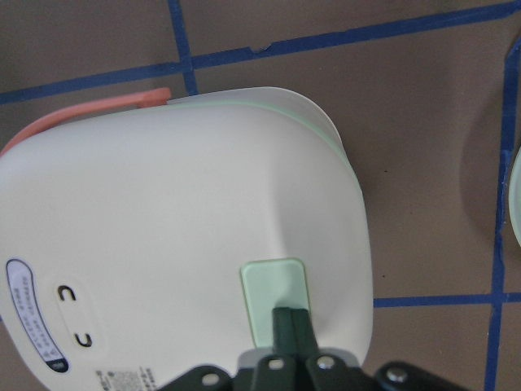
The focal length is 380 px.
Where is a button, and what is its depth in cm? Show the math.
Position in the image: (273, 287)
Opposite edges: (246, 306), (308, 297)
Size in the image = √((308 - 246)² + (306 - 297)²) = 63 px
Actual size ≈ 2.6 cm
Depth = focal length × actual size / size in the image = 380 × 2.6 / 63 = 15.7 cm
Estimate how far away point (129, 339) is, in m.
0.169
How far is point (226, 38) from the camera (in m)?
0.294
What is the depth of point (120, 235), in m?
0.153
